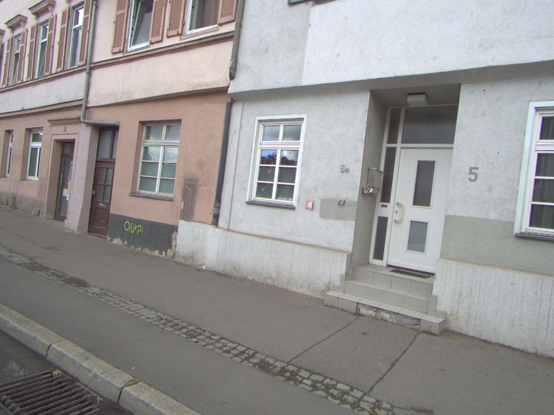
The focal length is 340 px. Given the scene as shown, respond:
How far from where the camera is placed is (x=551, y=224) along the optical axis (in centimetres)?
409

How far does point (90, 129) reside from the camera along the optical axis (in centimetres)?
1017

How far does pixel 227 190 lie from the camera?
285 inches

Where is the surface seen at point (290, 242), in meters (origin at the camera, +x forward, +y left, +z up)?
(6.21, -0.25, -0.61)

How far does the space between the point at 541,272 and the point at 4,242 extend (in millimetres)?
9910

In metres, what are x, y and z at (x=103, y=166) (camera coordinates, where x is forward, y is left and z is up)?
(10.16, 4.95, 1.13)

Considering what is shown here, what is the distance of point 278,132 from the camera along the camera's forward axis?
6960mm

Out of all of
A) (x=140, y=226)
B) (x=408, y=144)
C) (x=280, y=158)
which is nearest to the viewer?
(x=408, y=144)

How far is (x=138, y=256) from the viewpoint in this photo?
8.01 meters

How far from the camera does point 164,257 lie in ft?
26.2

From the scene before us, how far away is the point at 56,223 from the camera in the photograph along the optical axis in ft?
36.4

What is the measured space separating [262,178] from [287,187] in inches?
27.8

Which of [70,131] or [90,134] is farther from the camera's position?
[70,131]

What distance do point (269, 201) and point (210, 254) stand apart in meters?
1.69

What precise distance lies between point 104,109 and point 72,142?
225 centimetres

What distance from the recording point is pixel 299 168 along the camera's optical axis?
6290mm

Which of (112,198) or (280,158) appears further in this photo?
(112,198)

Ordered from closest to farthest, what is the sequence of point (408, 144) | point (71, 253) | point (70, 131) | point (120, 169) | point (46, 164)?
1. point (408, 144)
2. point (71, 253)
3. point (120, 169)
4. point (70, 131)
5. point (46, 164)

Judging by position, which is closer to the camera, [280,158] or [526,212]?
[526,212]

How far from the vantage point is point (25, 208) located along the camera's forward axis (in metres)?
12.6

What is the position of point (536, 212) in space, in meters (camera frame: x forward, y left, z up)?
(4.20, -3.35, -0.06)

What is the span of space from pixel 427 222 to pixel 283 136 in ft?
10.0

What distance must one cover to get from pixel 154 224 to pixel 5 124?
10747 mm
